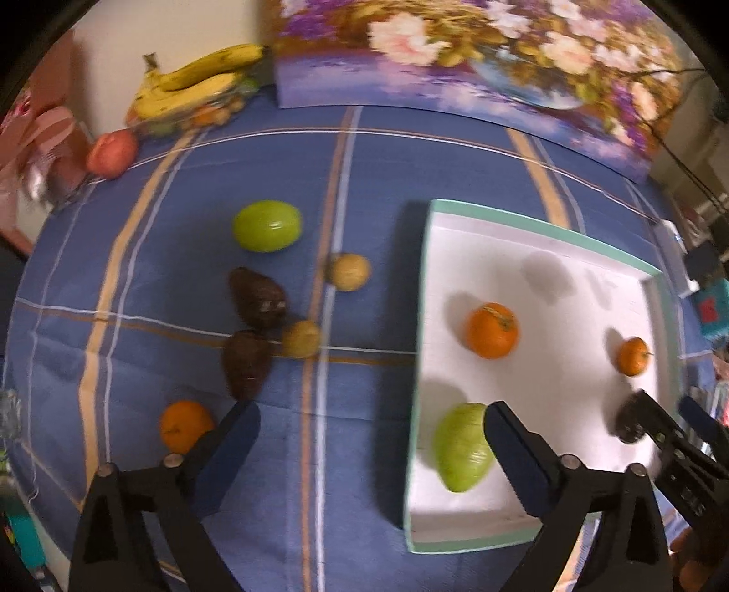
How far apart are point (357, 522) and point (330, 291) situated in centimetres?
15.6

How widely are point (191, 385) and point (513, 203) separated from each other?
303 mm

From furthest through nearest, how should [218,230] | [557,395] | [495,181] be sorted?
[495,181] → [218,230] → [557,395]

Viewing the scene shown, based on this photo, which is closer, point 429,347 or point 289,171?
point 429,347

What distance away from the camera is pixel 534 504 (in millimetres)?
61

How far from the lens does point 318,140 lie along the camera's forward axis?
0.24 metres

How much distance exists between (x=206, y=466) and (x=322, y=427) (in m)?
0.10

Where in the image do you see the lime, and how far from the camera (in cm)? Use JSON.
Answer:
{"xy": [267, 226], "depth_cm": 17.6}

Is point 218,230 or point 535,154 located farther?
point 535,154

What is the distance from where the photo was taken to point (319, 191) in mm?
216

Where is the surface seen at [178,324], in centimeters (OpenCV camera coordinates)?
(-14.6, 0.3, 17.9)

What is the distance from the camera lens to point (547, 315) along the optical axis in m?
0.19

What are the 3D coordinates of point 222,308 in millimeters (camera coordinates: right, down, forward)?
(-107, -8, 184)

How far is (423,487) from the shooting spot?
0.15 m

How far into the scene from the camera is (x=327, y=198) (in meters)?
0.21

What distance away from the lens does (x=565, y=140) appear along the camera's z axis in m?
0.26

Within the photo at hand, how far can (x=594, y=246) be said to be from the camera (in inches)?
7.34

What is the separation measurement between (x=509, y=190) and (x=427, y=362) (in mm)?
184
